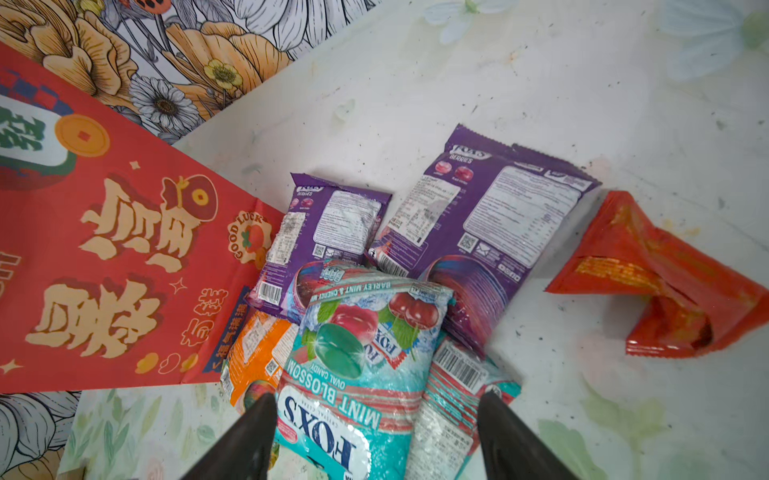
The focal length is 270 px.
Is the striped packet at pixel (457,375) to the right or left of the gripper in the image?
right
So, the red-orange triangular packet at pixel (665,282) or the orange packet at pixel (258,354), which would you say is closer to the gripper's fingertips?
the red-orange triangular packet
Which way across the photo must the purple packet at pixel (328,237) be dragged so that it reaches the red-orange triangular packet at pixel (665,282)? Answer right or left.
right
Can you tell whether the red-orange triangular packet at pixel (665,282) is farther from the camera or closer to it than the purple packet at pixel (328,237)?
closer
